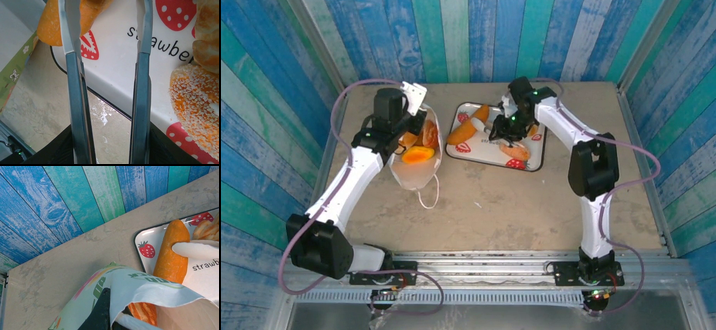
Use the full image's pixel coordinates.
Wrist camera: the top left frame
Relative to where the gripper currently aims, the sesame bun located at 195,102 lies 7 cm right and 1 cm up.
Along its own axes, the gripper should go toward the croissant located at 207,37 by 7 cm right and 6 cm up.
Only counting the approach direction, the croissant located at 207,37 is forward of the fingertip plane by 4 cm.
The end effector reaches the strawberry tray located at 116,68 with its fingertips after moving 1 cm right, 0 cm up and 11 cm forward.
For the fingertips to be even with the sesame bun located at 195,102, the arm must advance 2 cm.
